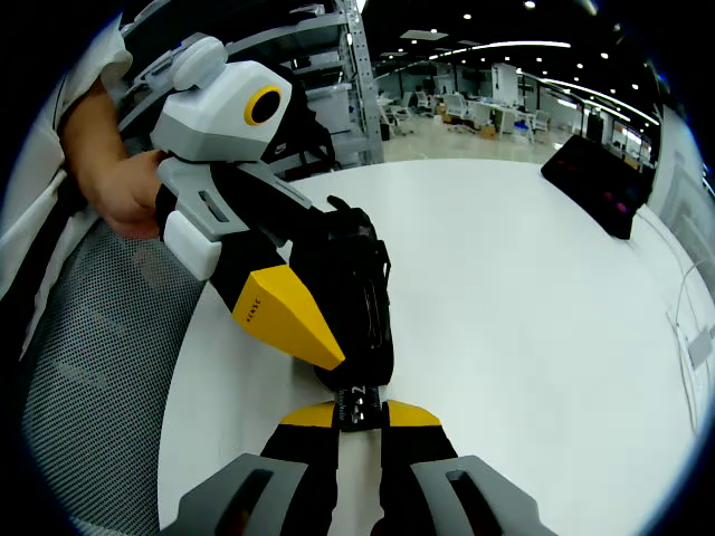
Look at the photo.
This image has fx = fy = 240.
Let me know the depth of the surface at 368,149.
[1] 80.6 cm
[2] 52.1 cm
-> [1] 80.6 cm
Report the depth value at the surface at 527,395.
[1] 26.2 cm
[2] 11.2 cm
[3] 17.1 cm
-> [2] 11.2 cm
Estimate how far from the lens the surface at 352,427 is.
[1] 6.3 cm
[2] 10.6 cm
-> [2] 10.6 cm
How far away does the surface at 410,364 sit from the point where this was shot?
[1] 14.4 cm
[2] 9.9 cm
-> [1] 14.4 cm
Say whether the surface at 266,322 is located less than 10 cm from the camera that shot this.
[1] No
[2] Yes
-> [2] Yes
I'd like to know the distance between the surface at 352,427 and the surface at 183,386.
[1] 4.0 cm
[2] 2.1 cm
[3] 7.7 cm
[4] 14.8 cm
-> [4] 14.8 cm
